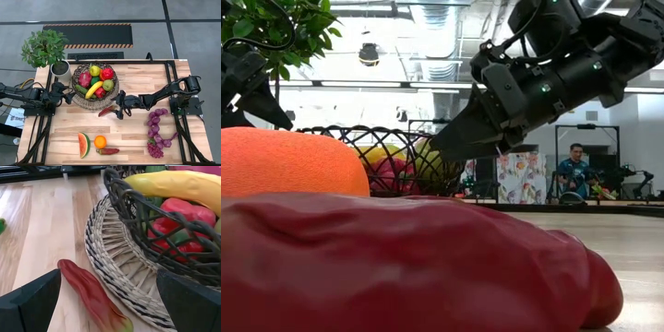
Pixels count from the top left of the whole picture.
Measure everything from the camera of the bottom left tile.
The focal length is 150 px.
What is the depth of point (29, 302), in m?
0.066
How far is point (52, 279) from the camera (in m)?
0.089
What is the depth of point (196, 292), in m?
0.069
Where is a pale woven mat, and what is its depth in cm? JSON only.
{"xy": [130, 274], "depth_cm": 20.5}
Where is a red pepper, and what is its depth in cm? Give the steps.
Position in the image: (93, 297)
Edges: (84, 305), (103, 289)
Apparent size = √((103 - 84)² + (305 - 289)²) = 25 px
Actual size ≈ 2.7 cm
Distance from the camera = focal length × actual size / apparent size = 150 × 2.7 / 25 = 16.2 cm
